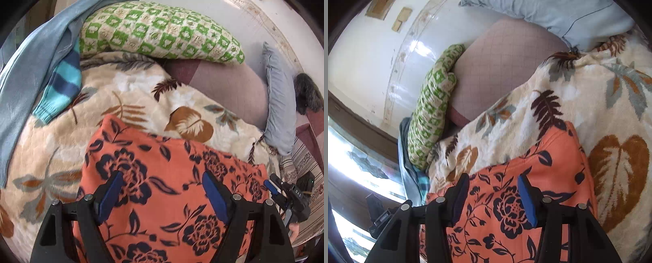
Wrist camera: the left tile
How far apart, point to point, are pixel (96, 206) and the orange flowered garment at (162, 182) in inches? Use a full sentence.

Taking depth into account, pixel (96, 206) and the orange flowered garment at (162, 182) are 4.7 inches apart.

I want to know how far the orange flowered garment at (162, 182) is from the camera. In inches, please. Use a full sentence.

The depth of the orange flowered garment at (162, 182) is 6.8 inches.

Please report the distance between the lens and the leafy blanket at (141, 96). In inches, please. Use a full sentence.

The scene depth at the leafy blanket at (141, 96) is 10.8 inches.

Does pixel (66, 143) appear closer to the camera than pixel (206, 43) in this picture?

yes

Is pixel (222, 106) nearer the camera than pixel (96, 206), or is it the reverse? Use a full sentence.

Checking pixel (222, 106) against pixel (96, 206), the one with less depth is pixel (96, 206).

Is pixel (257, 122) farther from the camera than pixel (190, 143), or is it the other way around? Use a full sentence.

For pixel (257, 122) versus pixel (190, 143), the deeper object is pixel (257, 122).

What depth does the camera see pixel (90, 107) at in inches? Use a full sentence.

From the lens, pixel (90, 107) is about 8.2 inches away.

